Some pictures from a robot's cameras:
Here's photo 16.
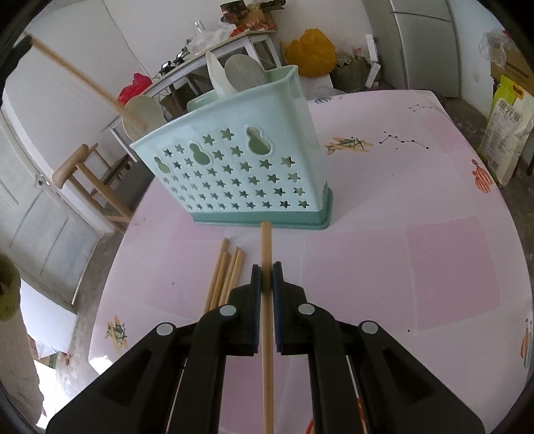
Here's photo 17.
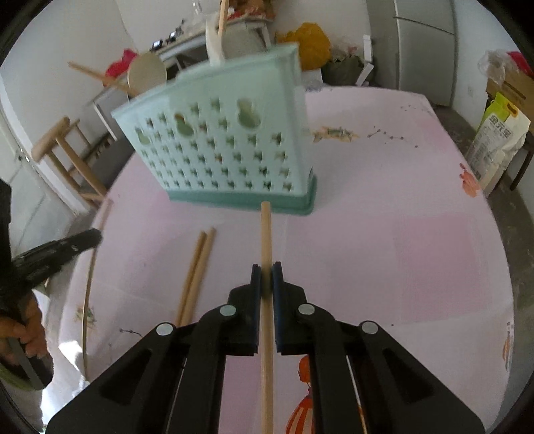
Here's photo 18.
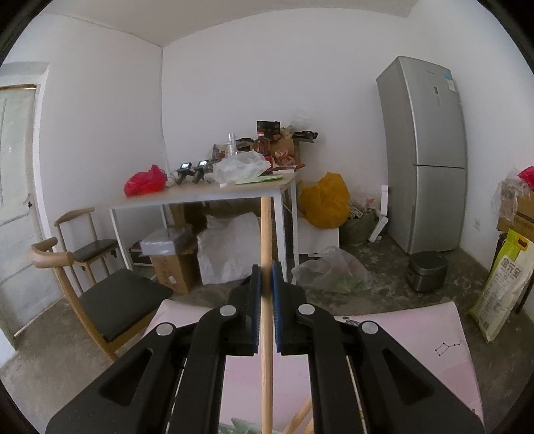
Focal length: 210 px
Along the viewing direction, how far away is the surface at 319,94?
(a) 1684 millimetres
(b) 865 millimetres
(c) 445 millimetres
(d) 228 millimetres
a
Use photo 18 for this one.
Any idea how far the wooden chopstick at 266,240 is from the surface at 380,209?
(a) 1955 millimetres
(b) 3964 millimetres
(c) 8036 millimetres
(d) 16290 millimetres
a
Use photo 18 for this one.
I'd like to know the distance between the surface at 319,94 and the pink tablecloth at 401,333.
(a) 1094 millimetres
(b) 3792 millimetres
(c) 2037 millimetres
c
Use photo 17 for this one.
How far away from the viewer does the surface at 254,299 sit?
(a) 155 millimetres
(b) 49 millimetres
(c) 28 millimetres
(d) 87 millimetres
d
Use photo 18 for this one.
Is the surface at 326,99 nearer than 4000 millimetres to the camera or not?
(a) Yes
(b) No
a
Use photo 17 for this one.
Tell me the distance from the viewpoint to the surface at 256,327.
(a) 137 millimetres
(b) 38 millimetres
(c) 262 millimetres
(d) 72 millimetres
d
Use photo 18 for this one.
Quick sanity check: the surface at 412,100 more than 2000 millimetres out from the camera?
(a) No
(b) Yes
a
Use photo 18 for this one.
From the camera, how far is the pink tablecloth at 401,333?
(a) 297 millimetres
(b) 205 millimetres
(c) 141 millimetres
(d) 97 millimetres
a
